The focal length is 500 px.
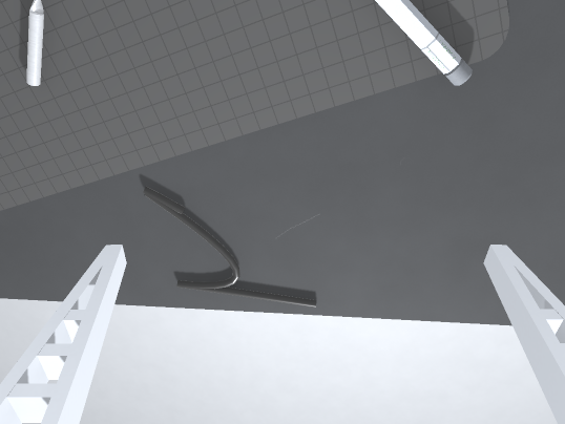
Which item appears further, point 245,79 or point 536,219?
point 536,219

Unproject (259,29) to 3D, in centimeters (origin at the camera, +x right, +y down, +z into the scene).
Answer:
(-1.1, -9.1, 25.3)

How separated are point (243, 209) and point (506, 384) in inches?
57.94

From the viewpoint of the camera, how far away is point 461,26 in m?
0.242

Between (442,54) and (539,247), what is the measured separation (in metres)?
0.131

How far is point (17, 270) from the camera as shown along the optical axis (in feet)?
1.139

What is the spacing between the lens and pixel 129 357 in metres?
1.627

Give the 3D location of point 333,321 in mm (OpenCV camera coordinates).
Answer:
(148, 321, 1458)

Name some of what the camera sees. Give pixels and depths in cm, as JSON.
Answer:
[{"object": "pencil", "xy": [414, 24], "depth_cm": 23.5}]

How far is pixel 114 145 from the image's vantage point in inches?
11.49

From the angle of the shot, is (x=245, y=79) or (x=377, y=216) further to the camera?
(x=377, y=216)

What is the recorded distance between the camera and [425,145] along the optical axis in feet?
0.893

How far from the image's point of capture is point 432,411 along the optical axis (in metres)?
1.585

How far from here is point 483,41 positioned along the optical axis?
9.61 inches

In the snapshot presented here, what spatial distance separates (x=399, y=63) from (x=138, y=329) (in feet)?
4.839

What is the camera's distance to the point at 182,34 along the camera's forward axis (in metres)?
0.258

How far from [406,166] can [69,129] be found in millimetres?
195
